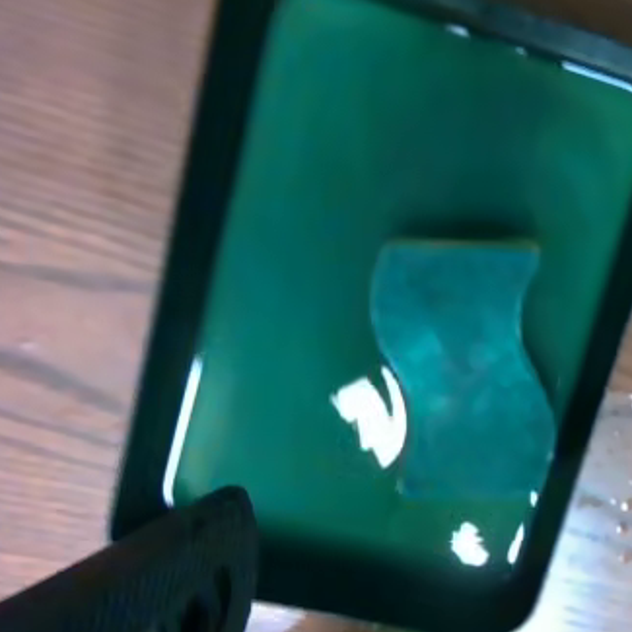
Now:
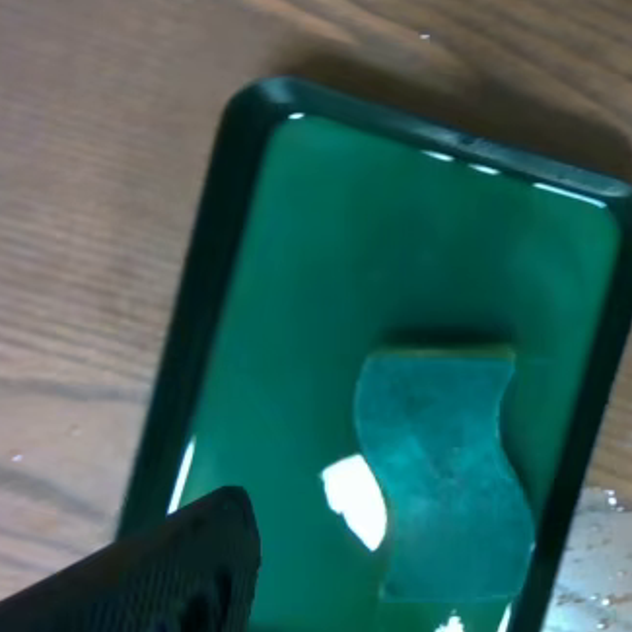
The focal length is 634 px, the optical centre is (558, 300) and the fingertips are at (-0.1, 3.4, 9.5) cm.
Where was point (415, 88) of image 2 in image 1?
out of view
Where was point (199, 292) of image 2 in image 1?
[204, 176]
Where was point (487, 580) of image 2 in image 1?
[506, 479]
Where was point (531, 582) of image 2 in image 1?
[550, 488]
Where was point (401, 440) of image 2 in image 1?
[419, 334]
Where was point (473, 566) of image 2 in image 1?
[492, 465]
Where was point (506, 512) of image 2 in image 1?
[527, 412]
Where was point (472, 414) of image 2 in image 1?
[492, 310]
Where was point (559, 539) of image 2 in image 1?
[579, 445]
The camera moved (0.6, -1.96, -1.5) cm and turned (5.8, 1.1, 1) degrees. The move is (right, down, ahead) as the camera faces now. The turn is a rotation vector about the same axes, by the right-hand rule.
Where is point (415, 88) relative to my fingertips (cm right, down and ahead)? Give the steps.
Match in image 1: out of view, so can't triangulate
Depth ≈ 30.2 cm
Right of the camera = (x - centre x) × depth / focal length = (415 - 558) × 30.2 / 634 = -6.8 cm
Down from the camera = (y - centre y) × depth / focal length = (88 - 300) × 30.2 / 634 = -10.1 cm
From the fingertips = (right, down, depth) - fingertips = (-6.8, -10.1, 30.2) - (-0.1, 3.4, 9.5) = (-6.7, -13.5, 20.7) cm
Between the fingers? no
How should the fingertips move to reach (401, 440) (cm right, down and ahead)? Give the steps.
Match in image 1: (419, 334)
Lens distortion: small
With the camera's turn undone = (419, 334) rotated by (-5.8, -1.1, -1) degrees = (406, 402)
Disparity in y = 402 - 440 = -38 px
Pixels from centre = 402 - 300 = 102 px
Depth = (focal length × move down - pixels from centre × move ahead) / disparity = (634 × (-1.96) - 102 × (-1.5)) / (-38) = (-1242.64 - (-153)) / (-38) = -1089.64 / (-38) = 28.7 cm
Right of the camera = (x - centre x) × depth / focal length = (401 - 558) × 28.7 / 634 = -7.1 cm
Down from the camera = (y - centre y) × depth / focal length = (440 - 300) × 28.7 / 634 = 6.3 cm
From the fingertips = (right, down, depth) - fingertips = (-7.1, 6.3, 28.7) - (-0.1, 3.4, 9.5) = (-7.0, 2.9, 19.2) cm
Between the fingers? no
